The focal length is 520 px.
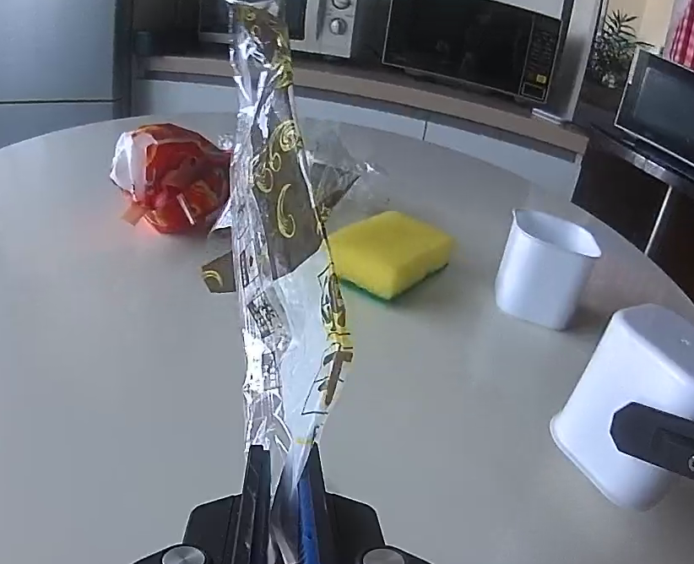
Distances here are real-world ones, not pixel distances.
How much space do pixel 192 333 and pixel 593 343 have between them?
271 mm

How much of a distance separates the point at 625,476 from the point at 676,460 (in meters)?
0.034

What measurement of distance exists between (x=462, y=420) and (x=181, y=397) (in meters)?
0.140

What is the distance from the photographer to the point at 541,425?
0.258 meters

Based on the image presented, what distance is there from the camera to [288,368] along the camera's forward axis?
4.42 inches

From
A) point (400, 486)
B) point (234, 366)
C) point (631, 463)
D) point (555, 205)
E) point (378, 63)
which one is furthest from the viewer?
point (378, 63)

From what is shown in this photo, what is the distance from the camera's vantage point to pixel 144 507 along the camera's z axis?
177 millimetres

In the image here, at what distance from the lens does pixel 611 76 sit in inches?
66.82

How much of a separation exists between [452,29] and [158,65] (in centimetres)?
81.6

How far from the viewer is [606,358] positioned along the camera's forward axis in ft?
0.595

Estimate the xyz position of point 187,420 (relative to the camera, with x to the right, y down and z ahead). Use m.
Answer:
(-0.072, 0.062, 0.221)

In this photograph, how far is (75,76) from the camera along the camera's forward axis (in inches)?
50.24

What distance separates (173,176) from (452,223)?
0.862ft

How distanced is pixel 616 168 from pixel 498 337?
1.353 metres

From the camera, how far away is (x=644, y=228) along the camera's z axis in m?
1.449

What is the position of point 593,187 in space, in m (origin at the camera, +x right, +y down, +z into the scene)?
(0.736, -0.290, 1.415)

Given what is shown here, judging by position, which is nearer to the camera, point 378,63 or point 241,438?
point 241,438

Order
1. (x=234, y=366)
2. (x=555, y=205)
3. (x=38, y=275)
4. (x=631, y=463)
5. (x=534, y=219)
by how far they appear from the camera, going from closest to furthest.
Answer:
(x=631, y=463) → (x=234, y=366) → (x=38, y=275) → (x=534, y=219) → (x=555, y=205)

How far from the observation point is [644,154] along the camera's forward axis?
1.190m

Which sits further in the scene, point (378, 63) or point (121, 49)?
point (378, 63)

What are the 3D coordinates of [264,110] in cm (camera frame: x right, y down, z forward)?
(-2.0, -4.4, 12.8)

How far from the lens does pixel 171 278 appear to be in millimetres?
326

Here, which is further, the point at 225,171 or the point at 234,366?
the point at 225,171
